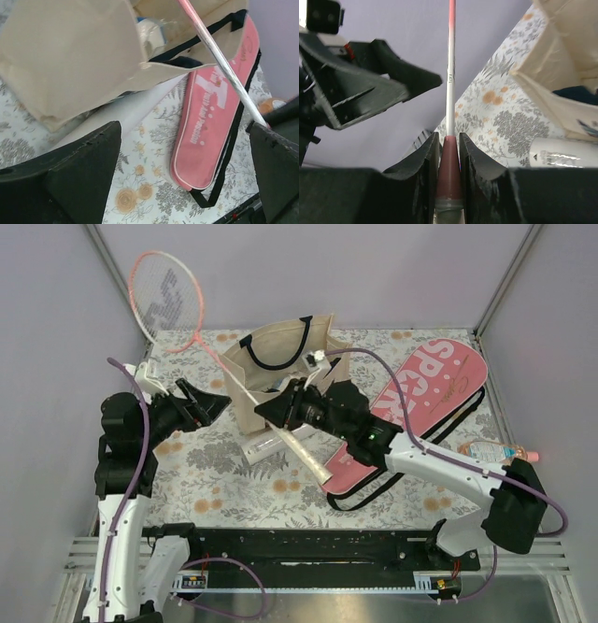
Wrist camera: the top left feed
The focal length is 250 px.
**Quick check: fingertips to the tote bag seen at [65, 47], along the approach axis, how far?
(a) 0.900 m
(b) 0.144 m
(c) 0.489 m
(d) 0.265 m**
(b)

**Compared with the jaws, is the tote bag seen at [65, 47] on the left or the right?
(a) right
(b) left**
(b)

